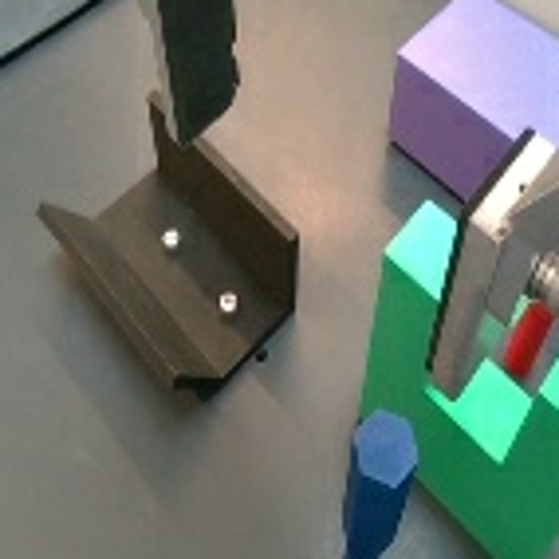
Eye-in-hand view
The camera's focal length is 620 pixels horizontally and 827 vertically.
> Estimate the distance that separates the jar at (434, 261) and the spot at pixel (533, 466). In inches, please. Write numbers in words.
not visible
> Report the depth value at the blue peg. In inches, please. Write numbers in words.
eight inches
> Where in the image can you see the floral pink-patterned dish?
not in the image
